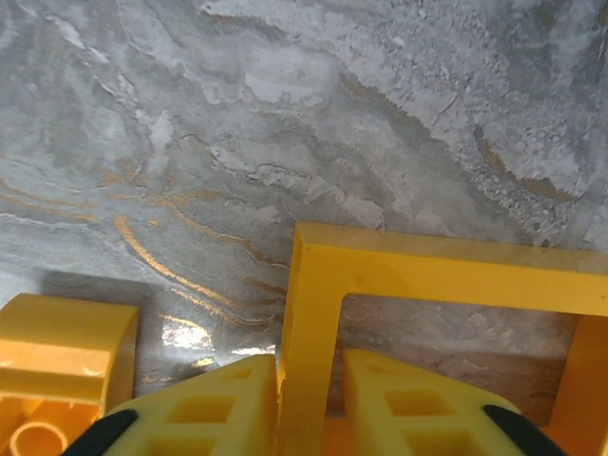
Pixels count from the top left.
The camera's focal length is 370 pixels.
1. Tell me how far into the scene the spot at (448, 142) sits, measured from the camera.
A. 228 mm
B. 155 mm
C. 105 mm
C
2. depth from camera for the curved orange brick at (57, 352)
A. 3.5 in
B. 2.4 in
A
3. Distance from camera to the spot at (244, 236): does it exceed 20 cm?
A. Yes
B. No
B
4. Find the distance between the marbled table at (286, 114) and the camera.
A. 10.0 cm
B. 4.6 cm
A
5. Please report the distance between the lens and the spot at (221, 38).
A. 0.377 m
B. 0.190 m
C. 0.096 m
C
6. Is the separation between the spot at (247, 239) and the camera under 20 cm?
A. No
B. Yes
B
